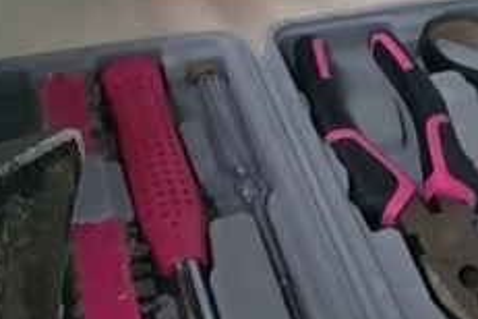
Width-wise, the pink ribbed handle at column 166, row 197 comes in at 2.1 cm.
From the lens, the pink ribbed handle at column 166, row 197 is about 27.2 cm away.
